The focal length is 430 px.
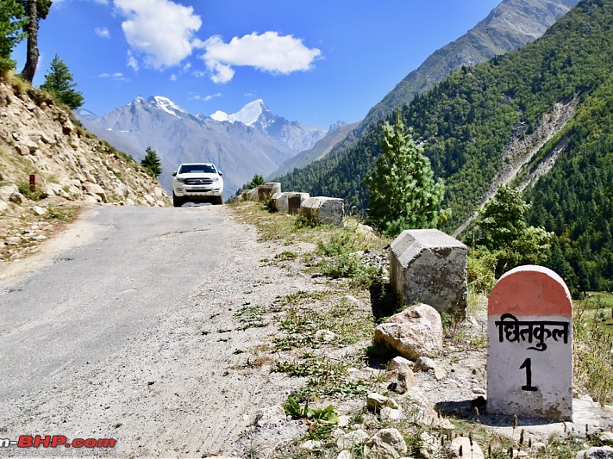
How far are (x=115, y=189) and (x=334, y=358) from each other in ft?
72.3

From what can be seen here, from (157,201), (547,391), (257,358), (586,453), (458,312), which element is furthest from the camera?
(157,201)

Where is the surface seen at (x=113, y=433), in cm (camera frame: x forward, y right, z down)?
(336, -151, 160)

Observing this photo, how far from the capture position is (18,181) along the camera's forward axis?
14.2 meters

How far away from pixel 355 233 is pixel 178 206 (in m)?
12.0

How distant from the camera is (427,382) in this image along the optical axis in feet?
12.8

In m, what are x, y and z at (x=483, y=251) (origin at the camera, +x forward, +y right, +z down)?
(13.73, 5.56, 0.68)

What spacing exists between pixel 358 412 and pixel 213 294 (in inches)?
162

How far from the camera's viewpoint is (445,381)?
13.0 feet

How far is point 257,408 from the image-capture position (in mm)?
3518

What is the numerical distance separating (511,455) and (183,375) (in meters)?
2.95

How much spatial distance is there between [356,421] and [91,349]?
3462 millimetres

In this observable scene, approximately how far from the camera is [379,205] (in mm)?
20617

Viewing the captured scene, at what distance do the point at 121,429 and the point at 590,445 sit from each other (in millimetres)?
3400

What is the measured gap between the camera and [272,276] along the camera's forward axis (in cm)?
772

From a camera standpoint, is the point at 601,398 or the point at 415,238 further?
the point at 415,238

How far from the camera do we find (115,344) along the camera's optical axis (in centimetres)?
516

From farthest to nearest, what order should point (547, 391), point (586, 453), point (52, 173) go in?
point (52, 173) → point (547, 391) → point (586, 453)

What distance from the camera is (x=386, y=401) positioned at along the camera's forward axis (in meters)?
3.32

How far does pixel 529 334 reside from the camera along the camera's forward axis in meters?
3.40

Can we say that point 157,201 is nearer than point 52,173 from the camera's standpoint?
No

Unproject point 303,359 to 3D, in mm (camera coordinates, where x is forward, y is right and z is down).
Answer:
(4391, -27, 1322)

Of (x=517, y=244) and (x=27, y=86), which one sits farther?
(x=517, y=244)
